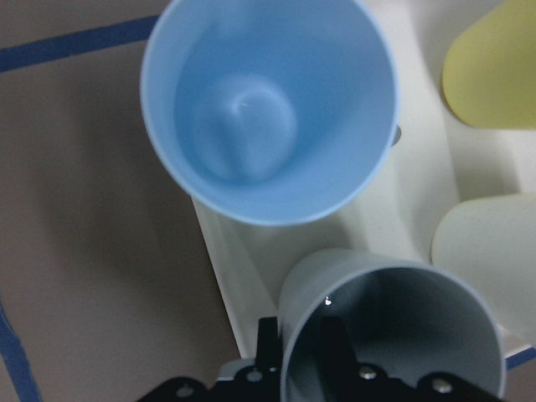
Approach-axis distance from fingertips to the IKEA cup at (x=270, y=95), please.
3.8 cm

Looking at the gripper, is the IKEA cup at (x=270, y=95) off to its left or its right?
left

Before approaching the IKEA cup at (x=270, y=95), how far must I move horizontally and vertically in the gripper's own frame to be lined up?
1.2 cm left, 10.5 cm up

